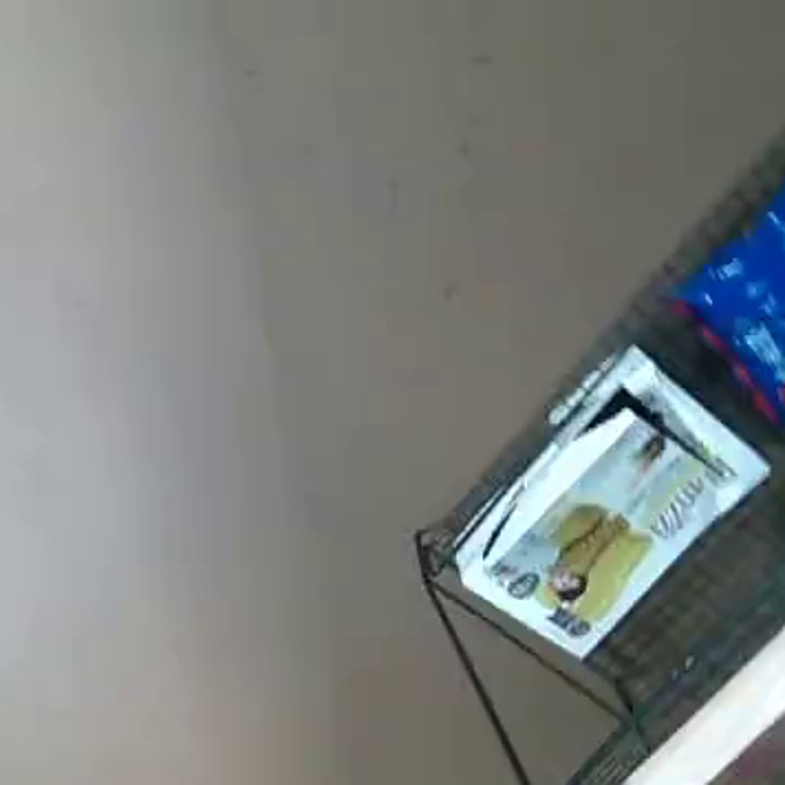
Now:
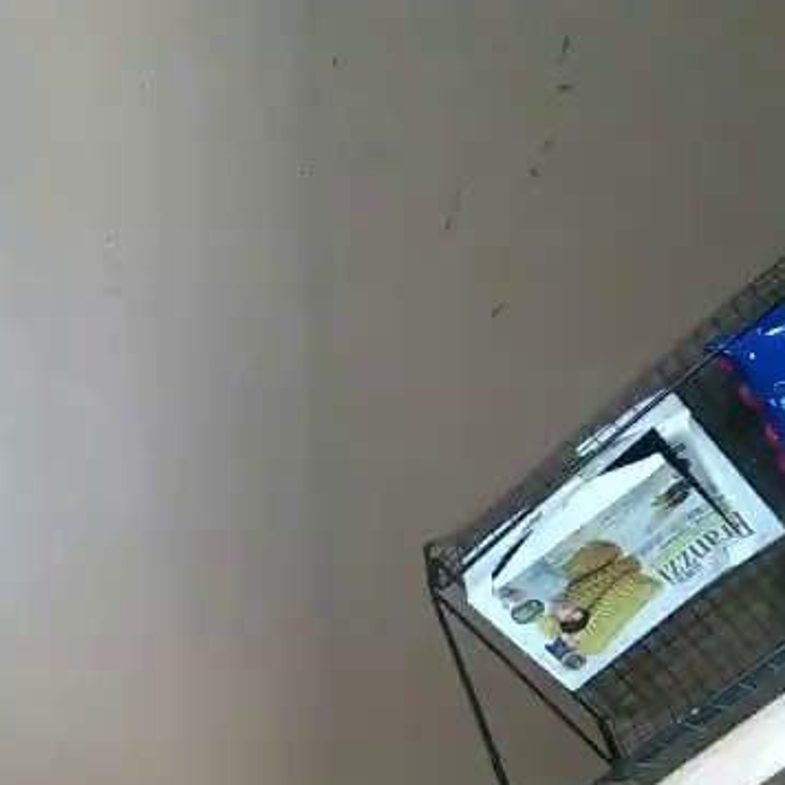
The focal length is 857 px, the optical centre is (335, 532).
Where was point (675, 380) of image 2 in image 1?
[637, 334]
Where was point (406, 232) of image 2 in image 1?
[347, 226]
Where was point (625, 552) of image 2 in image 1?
[611, 513]
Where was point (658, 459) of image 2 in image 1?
[629, 416]
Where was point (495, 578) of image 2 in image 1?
[486, 557]
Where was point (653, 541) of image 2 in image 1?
[638, 498]
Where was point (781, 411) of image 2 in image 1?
[747, 350]
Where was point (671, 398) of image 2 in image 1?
[634, 352]
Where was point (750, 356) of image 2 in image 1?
[707, 298]
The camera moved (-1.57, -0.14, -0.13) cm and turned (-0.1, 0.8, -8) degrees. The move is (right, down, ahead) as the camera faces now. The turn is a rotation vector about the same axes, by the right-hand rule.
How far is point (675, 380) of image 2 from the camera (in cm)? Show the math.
Same point in image 1: (637, 334)
Lens distortion: small
Without the rotation = (637, 334) rotated by (0.1, -0.8, 8) degrees = (648, 376)
Disparity in x = 648 − 675 = -27 px
Pixels from centre = 648 − 335 = 313 px
Depth = (focal length × move right − pixels from centre × move ahead) ÷ disparity = (857 × (-1.57) − 313 × (-0.13)) ÷ (-27) = (-1345.49 − (-40.69)) ÷ (-27) = -1304.8 ÷ (-27) = 48.3 cm
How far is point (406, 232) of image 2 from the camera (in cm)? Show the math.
Same point in image 1: (347, 226)
Lens distortion: small
Without the rotation = (347, 226) rotated by (0.1, -0.8, 8) degrees = (378, 228)
Disparity in x = 378 − 406 = -28 px
Pixels from centre = 378 − 335 = 43 px
Depth = (focal length × move right − pixels from centre × move ahead) ÷ disparity = (857 × (-1.57) − 43 × (-0.13)) ÷ (-28) = (-1345.49 − (-5.59)) ÷ (-28) = -1339.9 ÷ (-28) = 47.9 cm
